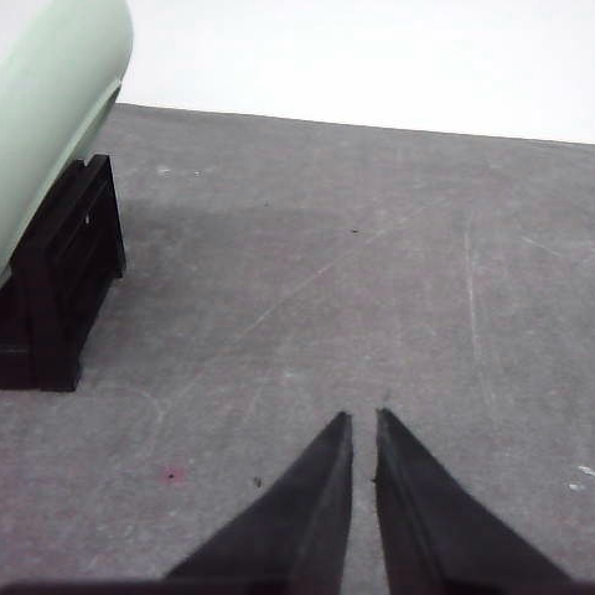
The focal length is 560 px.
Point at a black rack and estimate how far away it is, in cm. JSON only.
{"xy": [24, 341], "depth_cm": 26.5}
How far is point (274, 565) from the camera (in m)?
0.068
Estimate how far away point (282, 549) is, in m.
0.071
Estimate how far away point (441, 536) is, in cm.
7.5
